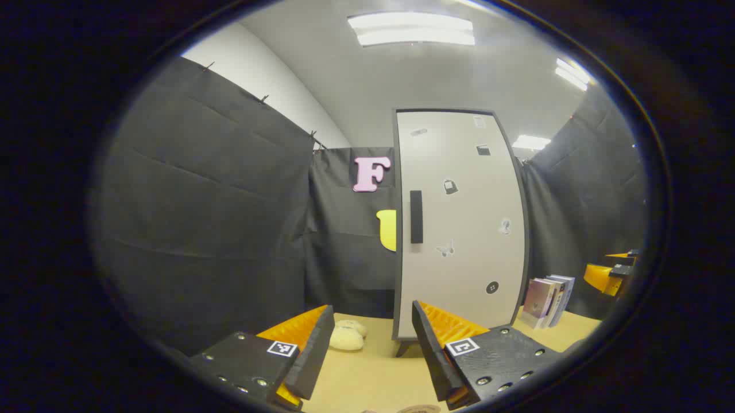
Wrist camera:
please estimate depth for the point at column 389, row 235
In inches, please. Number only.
21.5
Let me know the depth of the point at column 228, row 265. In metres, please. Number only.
0.290
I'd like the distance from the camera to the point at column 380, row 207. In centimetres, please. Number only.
55.5
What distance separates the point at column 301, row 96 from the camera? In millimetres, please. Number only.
675
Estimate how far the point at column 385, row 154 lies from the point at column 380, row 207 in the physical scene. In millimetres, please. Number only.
199
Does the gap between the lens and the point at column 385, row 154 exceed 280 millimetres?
Yes
